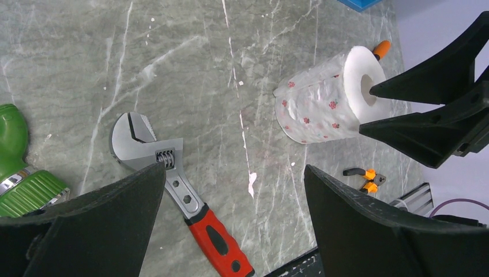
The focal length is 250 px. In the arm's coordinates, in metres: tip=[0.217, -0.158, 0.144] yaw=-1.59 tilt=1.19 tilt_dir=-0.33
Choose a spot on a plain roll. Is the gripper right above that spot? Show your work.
Plain roll: at (324, 102)
Spot straight below the gripper: (157, 176)
Gap right in the picture ≈ 0.160 m
Gap up in the picture ≈ 0.091 m
Picture right, in the arm's axes = (cos(yaw), sin(yaw)) = (cos(-1.59), sin(-1.59)) = (-0.019, -1.000)
Picture up, in the arm's axes = (-sin(yaw), cos(yaw)) = (1.000, -0.019)
Move = gap right * picture right + gap up * picture up = 0.160 * (-0.019, -1.000) + 0.091 * (1.000, -0.019) = (0.088, -0.162) m
New position = tip + move = (0.217, -0.158) + (0.088, -0.162) = (0.305, -0.320) m
Length of the move = sqrt(0.088^2 + (-0.162)^2) = 0.184 m
Lined up (within 0.02 m)? 0.184 >= 0.02, so no
